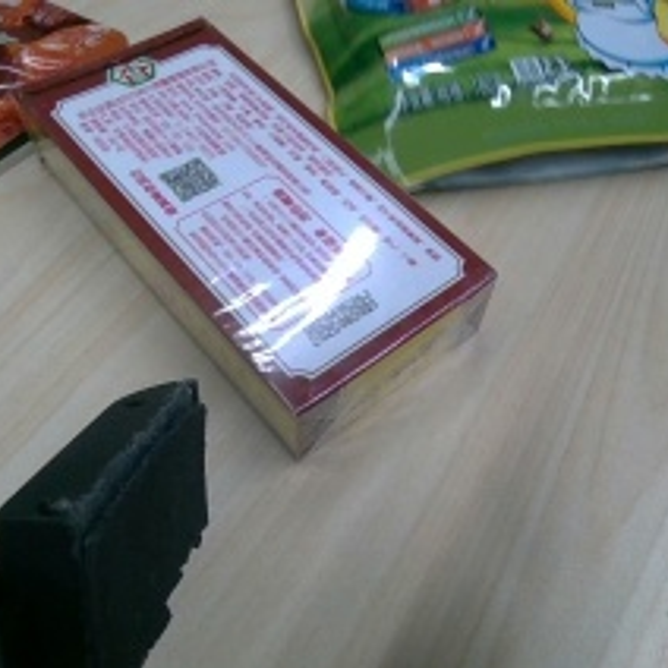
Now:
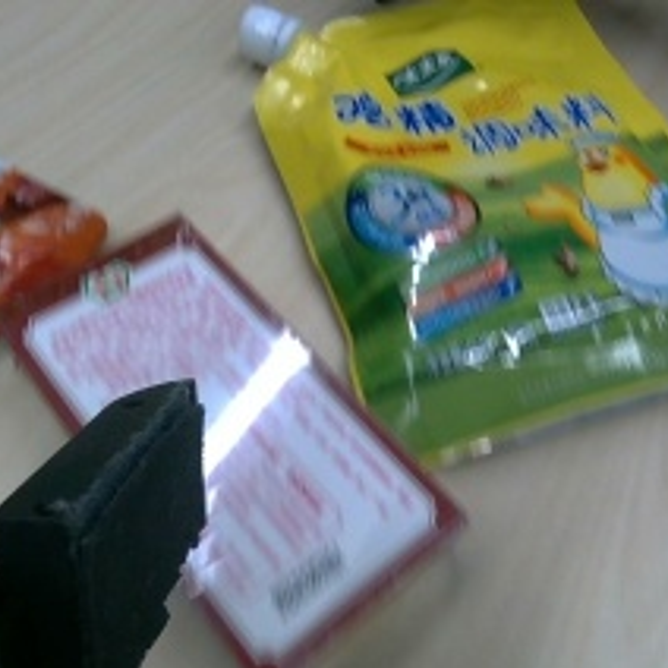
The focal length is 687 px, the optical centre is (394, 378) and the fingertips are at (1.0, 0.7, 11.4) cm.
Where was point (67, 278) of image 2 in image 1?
[92, 67]
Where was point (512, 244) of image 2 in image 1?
[491, 13]
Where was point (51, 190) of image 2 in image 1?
[71, 14]
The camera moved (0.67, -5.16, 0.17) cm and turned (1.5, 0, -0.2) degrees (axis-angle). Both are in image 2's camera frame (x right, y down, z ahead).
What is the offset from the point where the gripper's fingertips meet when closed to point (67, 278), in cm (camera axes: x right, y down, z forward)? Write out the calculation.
In image 1: (92, 67)
Lens distortion: small
Corrected for the turn = (92, 67) rotated by (-1.5, 0, 0.2) degrees = (96, 87)
Parallax in y = 87 − 278 = -191 px
Pixels from centre = 87 − 378 = -291 px
Depth = (focal length × move down − pixels from centre × move ahead) ÷ parallax = (687 × (-5.16) − (-291) × 0.17) ÷ (-191) = (-3544.92 − (-49.47)) ÷ (-191) = -3495.45 ÷ (-191) = 18.3 cm
Right of the camera = (x − centre x) × depth ÷ focal length = (67 − 394) × 18.3 ÷ 687 = -8.7 cm
Down from the camera = (y − centre y) × depth ÷ focal length = (278 − 378) × 18.3 ÷ 687 = -2.7 cm
Offset = (right, down, depth) − fingertips = (-8.7, -2.7, 18.3) − (1.0, 0.7, 11.4) = (-9.7, -3.4, 6.9) cm
If I closed now, would that point be between the fingertips? no
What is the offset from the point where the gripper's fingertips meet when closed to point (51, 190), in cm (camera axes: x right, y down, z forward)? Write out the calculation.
In image 1: (71, 14)
Lens distortion: small
Corrected for the turn = (71, 14) rotated by (-1.5, 0, 0.2) degrees = (77, 36)
Parallax in y = 36 − 190 = -154 px
Pixels from centre = 36 − 378 = -342 px
Depth = (focal length × move down − pixels from centre × move ahead) ÷ parallax = (687 × (-5.16) − (-342) × 0.17) ÷ (-154) = (-3544.92 − (-58.14)) ÷ (-154) = -3486.78 ÷ (-154) = 22.6 cm
Right of the camera = (x − centre x) × depth ÷ focal length = (51 − 394) × 22.6 ÷ 687 = -11.3 cm
Down from the camera = (y − centre y) × depth ÷ focal length = (190 − 378) × 22.6 ÷ 687 = -6.2 cm
Offset = (right, down, depth) − fingertips = (-11.3, -6.2, 22.6) − (1.0, 0.7, 11.4) = (-12.3, -6.9, 11.2) cm
If I closed now, would that point be between the fingertips? no
